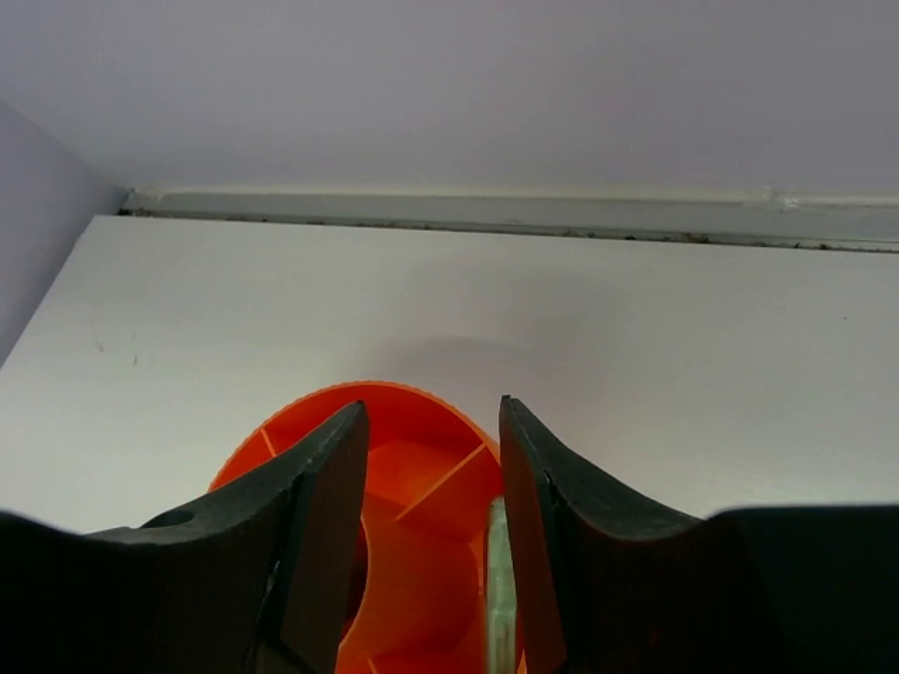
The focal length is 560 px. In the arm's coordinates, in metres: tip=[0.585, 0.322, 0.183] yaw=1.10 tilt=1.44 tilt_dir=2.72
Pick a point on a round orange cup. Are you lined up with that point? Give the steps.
Round orange cup: at (416, 424)
Spot straight below the gripper: (558, 531)
Offset right in the picture ≈ -0.043 m
Offset up in the picture ≈ 0.035 m
Picture right, in the arm's axes = (cos(yaw), sin(yaw)) = (cos(1.10), sin(1.10)) = (0.454, 0.891)
Picture up, in the arm's axes = (-sin(yaw), cos(yaw)) = (-0.891, 0.454)
Move = offset right · picture right + offset up · picture up = -0.043 · (0.454, 0.891) + 0.035 · (-0.891, 0.454) = (-0.051, -0.022) m
Goal = tip + move = (0.585, 0.322) + (-0.051, -0.022) = (0.534, 0.300) m
Length of the move = √((-0.051)² + (-0.022)²) = 0.056 m
Lined up (within 0.02 m)? 0.056 ≥ 0.02, so no
